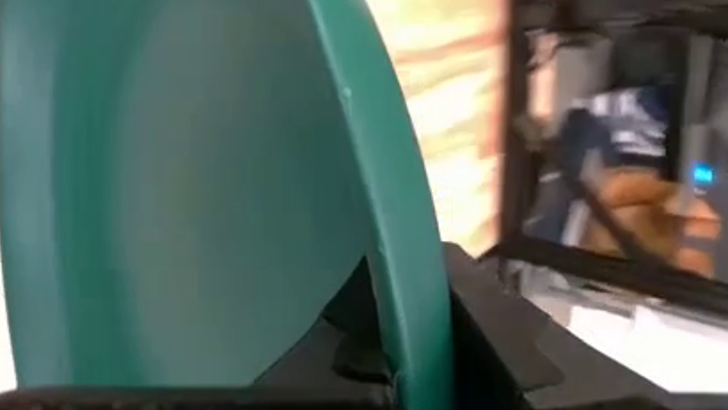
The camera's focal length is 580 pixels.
Question: Pick the nearer of point (391, 11) and point (446, 386).
Answer: Point (446, 386).

Question: Of point (439, 345) and point (393, 2), which is a longer way from the camera?
Answer: Point (393, 2).

Question: Estimate the distance between the camera and point (716, 135).
Answer: 112.1 cm.

Question: How far does the camera sit from point (522, 155)?
Answer: 91.5 cm.

